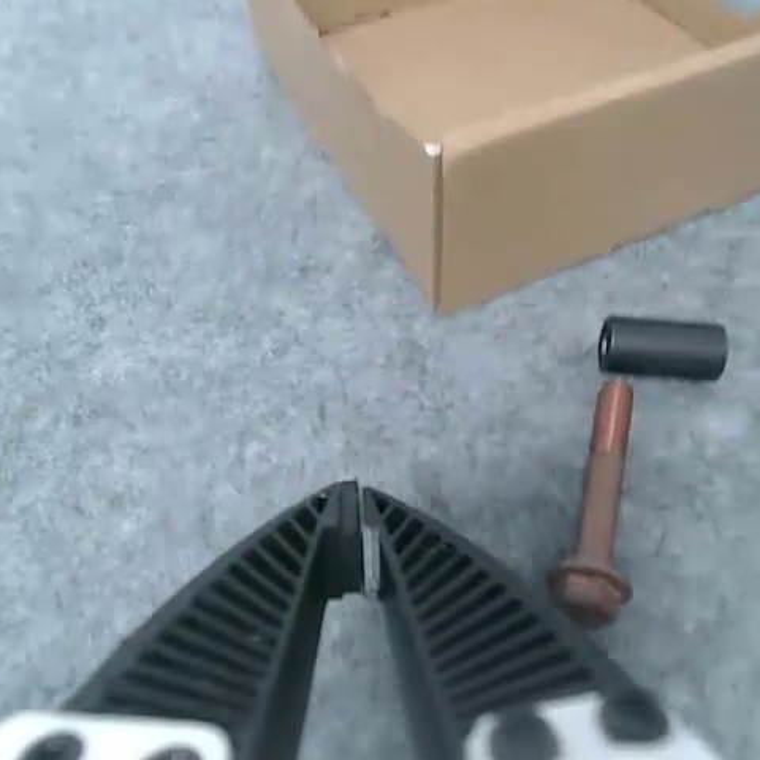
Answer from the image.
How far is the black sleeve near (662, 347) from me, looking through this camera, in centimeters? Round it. 21
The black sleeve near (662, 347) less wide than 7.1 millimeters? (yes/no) no
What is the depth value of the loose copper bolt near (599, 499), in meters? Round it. 0.19
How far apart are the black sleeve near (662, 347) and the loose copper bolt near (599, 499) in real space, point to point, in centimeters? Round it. 5
